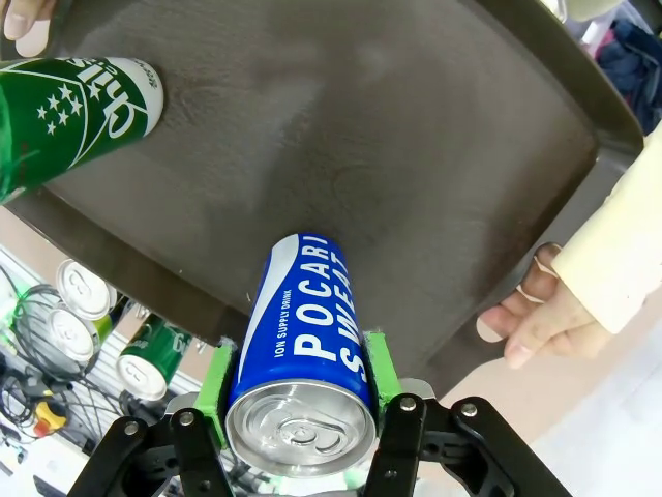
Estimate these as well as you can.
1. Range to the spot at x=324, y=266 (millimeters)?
173 millimeters.
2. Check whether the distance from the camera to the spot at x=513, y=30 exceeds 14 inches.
No.
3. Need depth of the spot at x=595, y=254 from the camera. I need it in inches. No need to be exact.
7 inches.
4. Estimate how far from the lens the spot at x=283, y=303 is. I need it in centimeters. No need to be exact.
14 centimeters.
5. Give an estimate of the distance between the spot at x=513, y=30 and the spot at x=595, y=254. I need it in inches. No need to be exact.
5 inches.
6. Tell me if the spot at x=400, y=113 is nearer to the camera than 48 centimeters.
Yes.
